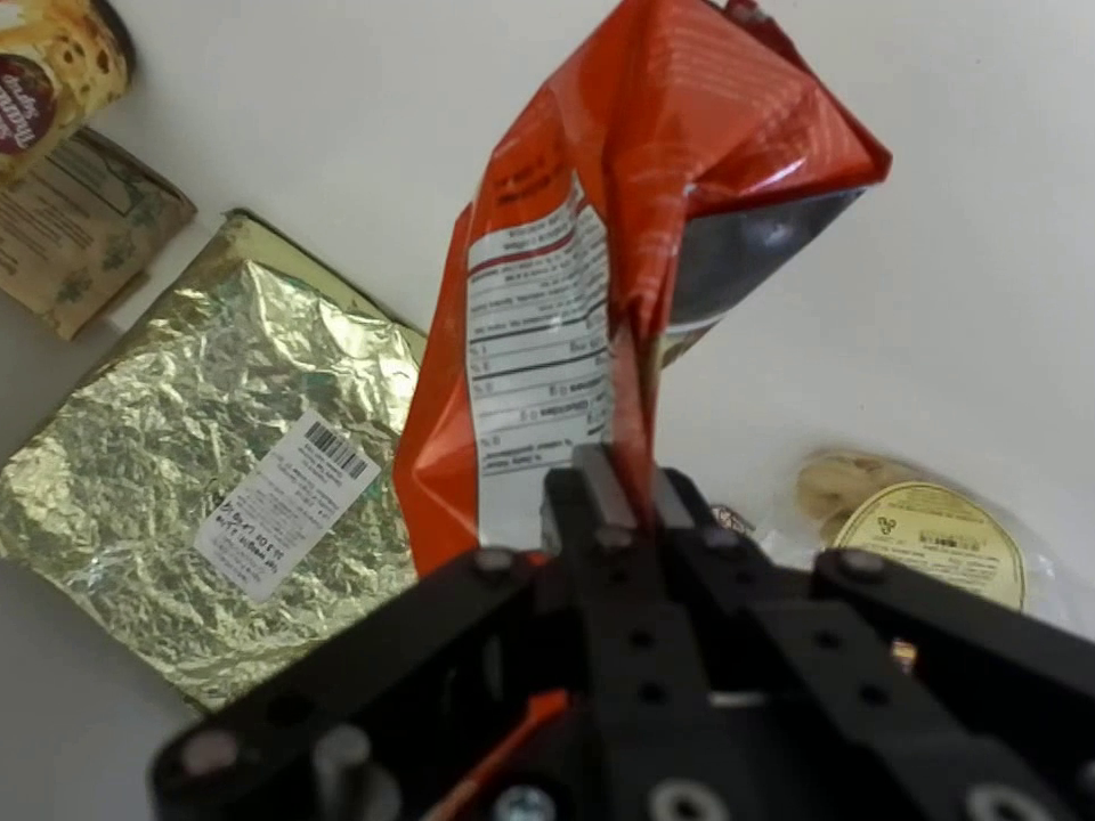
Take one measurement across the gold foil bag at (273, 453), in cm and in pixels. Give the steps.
True span ≈ 25.2 cm
Opposite edges: (109, 633), (394, 321)
Span in pixels = √((394 − 109)² + (633 − 321)²) = 423 px
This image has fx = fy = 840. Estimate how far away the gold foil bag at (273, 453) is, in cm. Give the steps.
Depth = focal length × true span / span in pixels = 840 × 25.2 / 423 = 50.0 cm
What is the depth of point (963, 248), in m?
0.307
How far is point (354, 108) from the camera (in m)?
0.430
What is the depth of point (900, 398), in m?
0.374
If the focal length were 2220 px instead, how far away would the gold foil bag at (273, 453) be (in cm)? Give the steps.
Depth = focal length × true span / span in pixels = 2220 × 25.2 / 423 = 132.3 cm
